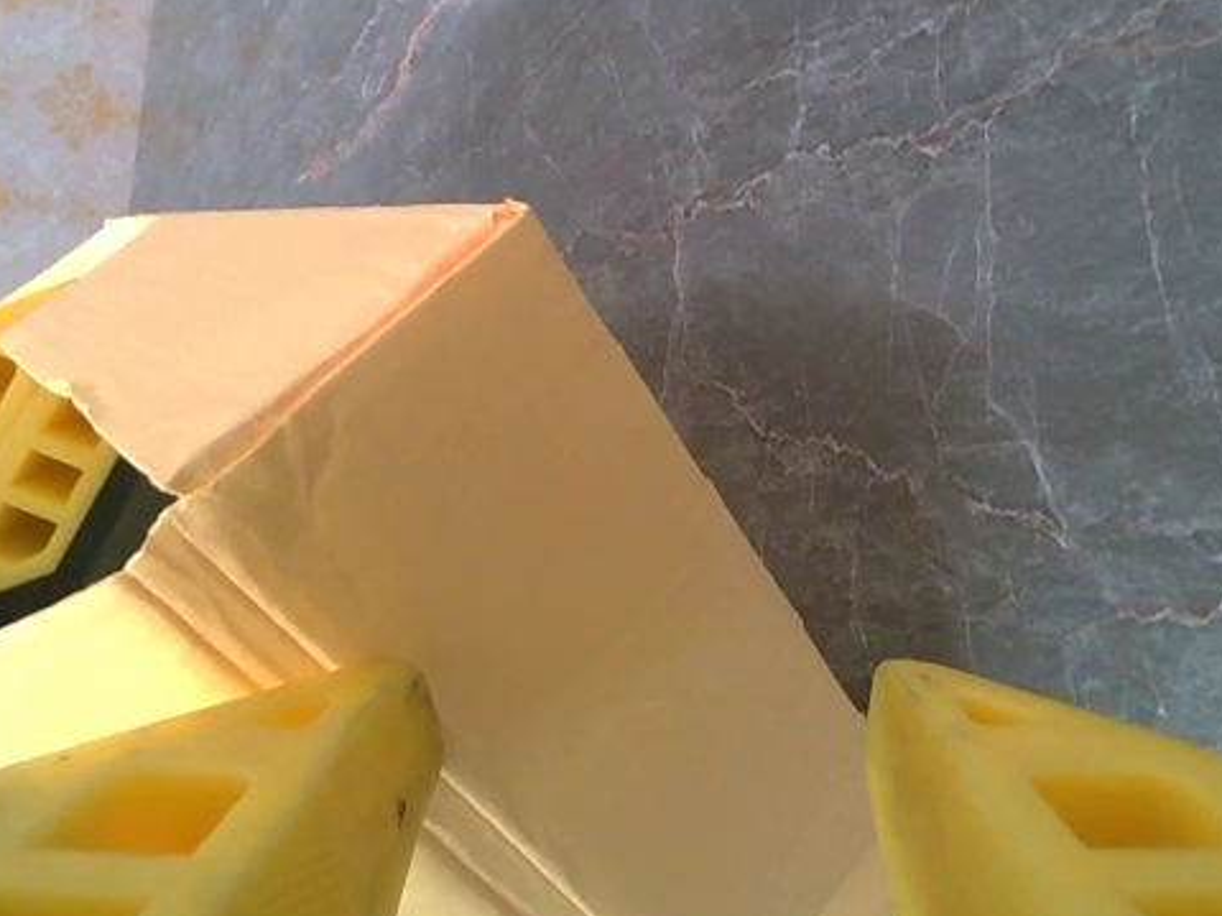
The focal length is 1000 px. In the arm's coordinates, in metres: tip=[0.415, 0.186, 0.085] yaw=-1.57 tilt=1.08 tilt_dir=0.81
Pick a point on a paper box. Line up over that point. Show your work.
Paper box: pixel (417, 463)
Where the gripper would land: (1039, 656)
Error right in the image ≈ -0.008 m
Error up in the image ≈ 0.022 m
Image right, in the arm's axes = (cos(yaw), sin(yaw)) = (cos(-1.57), sin(-1.57)) = (0.001, -1.000)
Image up, in the arm's axes = (-sin(yaw), cos(yaw)) = (1.000, 0.001)
Move = error right × image right + error up × image up = -0.008 × (0.001, -1.000) + 0.022 × (1.000, 0.001) = (0.022, 0.008) m
Goal = tip + move = (0.415, 0.186) + (0.022, 0.008) = (0.437, 0.194) m
Length of the move = √(0.022² + 0.008²) = 0.023 m
Already lined up (within 0.02 m)? 0.023 ≥ 0.02, so no
